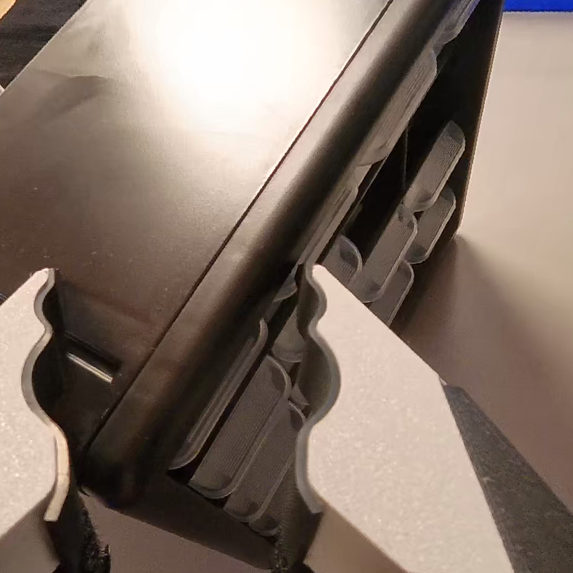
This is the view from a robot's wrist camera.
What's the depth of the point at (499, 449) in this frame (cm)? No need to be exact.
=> 9 cm.
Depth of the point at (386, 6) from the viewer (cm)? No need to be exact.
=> 19 cm.
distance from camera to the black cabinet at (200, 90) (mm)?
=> 180 mm.
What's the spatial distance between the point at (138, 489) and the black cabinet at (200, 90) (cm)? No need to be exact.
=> 13 cm.
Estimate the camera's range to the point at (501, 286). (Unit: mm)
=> 364 mm.
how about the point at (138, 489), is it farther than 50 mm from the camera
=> Yes.
